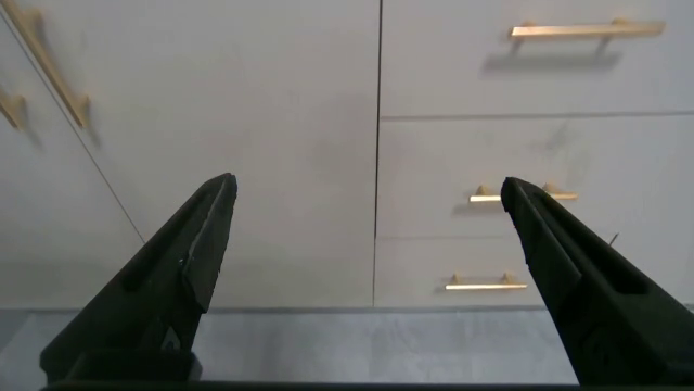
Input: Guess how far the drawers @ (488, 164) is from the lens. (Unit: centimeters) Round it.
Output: 46
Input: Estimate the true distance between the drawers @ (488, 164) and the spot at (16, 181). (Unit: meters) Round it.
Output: 0.66
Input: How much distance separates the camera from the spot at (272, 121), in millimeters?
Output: 424
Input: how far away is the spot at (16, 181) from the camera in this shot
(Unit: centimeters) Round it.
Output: 51
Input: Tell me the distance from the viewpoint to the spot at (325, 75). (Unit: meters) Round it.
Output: 0.38
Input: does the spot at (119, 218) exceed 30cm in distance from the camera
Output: yes
